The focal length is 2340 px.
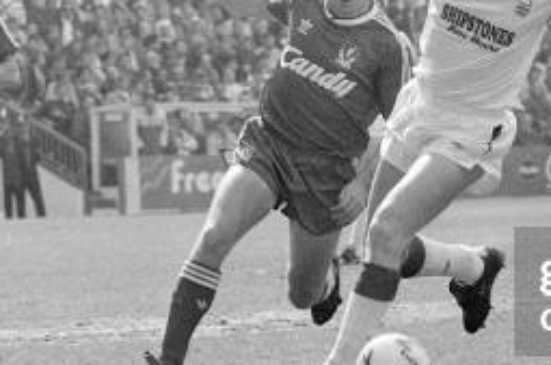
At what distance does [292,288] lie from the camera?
11403mm

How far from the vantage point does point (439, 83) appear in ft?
32.6

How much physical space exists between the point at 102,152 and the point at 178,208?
1.42 m

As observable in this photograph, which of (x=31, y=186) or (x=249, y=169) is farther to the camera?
(x=31, y=186)

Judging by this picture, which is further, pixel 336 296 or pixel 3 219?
pixel 3 219

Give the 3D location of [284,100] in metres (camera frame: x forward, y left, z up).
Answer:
(10.23, -0.04, 0.36)

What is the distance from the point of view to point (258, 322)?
14274 mm

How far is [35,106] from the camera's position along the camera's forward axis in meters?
35.1

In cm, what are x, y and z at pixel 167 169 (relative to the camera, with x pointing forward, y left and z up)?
(3526, 162, 20)

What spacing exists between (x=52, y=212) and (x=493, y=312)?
21.2 meters

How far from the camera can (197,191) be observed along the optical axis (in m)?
35.5

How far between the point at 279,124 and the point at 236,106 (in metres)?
25.5

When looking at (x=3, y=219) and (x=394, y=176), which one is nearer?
(x=394, y=176)

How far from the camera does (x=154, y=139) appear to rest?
35.2 m

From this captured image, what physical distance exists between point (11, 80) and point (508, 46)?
389 cm

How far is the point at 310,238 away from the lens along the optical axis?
1102 centimetres

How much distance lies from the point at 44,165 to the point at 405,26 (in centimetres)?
710

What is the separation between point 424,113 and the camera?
32.8ft

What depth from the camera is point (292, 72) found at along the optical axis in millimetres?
10300

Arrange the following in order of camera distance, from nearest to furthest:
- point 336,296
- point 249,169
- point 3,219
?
point 249,169
point 336,296
point 3,219

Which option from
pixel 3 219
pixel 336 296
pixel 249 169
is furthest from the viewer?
pixel 3 219

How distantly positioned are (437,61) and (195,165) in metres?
25.6

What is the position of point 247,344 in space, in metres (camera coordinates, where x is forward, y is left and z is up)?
(12.85, 0.15, -0.89)
